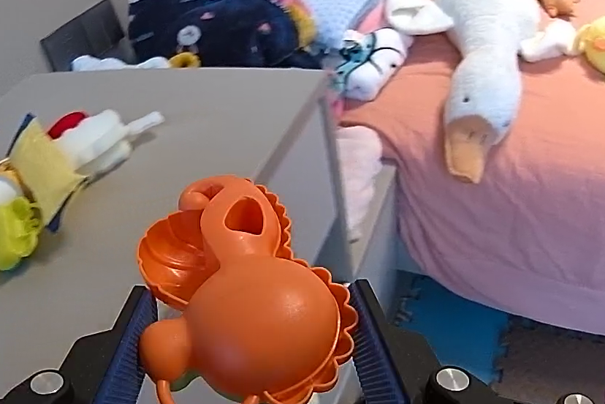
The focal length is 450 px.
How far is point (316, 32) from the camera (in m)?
0.838
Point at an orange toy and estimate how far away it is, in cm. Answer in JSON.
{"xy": [264, 326], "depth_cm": 9.5}
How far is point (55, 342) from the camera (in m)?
0.246
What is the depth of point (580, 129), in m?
0.662
